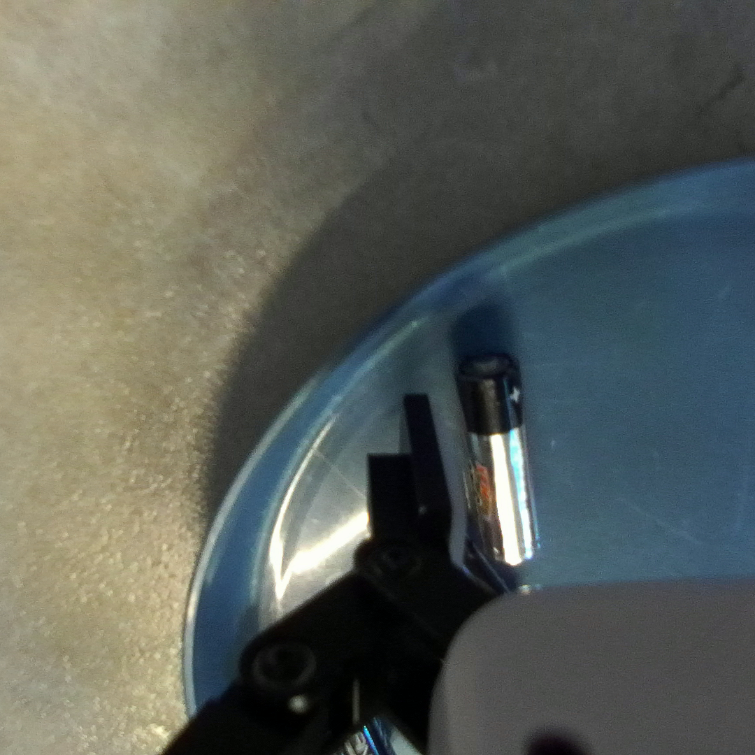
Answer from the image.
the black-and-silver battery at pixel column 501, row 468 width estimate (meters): 0.012
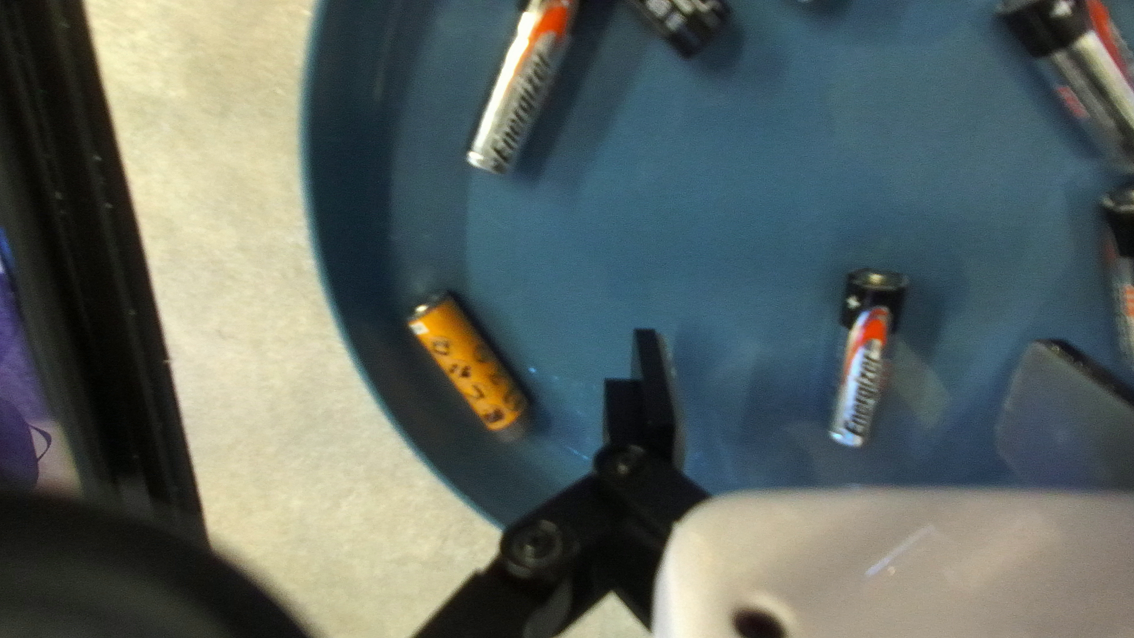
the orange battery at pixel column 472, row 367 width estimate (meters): 0.014
